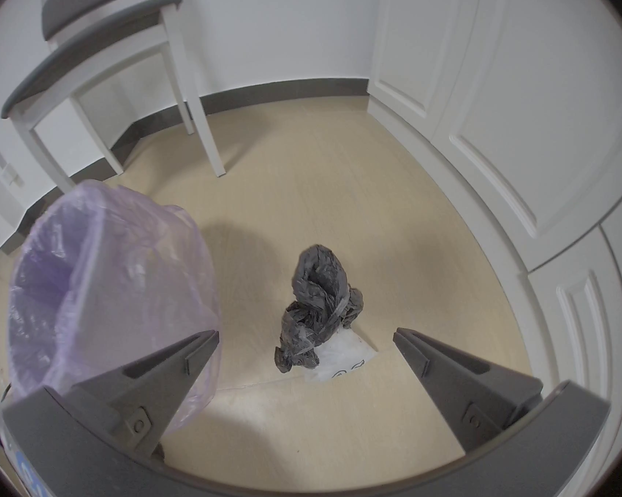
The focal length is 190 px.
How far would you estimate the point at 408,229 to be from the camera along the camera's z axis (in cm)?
38.9

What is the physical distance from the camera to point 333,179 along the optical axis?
0.459 metres

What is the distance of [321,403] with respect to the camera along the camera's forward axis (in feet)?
0.775

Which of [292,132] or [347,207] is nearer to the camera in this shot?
[347,207]

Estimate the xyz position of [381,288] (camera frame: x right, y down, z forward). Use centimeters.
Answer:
(12.7, 7.2, 32.7)

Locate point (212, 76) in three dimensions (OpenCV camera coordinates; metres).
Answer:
(-0.405, -0.712, 0.545)

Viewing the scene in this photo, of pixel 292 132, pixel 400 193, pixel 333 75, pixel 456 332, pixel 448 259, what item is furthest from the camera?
pixel 333 75

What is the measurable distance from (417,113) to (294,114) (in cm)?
46.4

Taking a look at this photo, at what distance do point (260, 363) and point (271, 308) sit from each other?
0.091m

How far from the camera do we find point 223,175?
0.466 m

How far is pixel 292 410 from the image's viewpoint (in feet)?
0.754

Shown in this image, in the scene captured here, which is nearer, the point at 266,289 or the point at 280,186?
the point at 266,289

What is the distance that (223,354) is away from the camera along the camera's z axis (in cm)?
26.5

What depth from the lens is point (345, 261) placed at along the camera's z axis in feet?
1.151

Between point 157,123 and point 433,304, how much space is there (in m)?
1.192

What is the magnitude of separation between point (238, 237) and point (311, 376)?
0.937ft

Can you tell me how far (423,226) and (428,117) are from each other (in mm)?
306

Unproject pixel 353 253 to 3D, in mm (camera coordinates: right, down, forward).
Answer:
(81, 9, 360)

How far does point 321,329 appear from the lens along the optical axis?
17.2 cm

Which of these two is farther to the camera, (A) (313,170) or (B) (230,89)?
(B) (230,89)

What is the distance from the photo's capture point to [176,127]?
0.639 m

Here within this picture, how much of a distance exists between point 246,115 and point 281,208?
0.562 meters

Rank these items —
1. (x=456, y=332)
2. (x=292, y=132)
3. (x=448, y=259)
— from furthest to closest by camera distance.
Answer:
1. (x=292, y=132)
2. (x=448, y=259)
3. (x=456, y=332)
